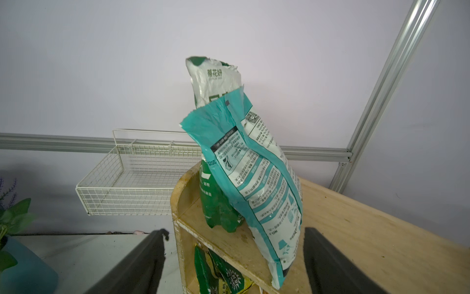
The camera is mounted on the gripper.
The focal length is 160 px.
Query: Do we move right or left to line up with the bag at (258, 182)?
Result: right
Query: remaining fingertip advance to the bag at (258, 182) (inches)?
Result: about 2.7 in
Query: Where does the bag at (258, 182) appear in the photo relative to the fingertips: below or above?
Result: above
